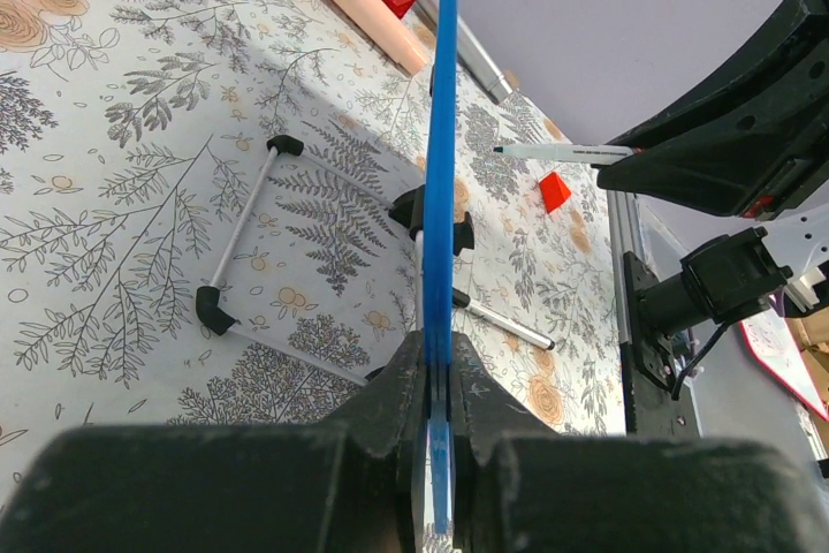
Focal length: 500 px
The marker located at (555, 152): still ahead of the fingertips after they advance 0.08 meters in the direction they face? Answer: Yes
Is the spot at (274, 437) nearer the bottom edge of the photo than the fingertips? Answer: Yes.
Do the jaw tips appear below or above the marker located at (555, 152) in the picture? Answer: The jaw tips appear below the marker located at (555, 152) in the picture.
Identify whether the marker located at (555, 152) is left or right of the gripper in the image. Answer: Right, no doubt.
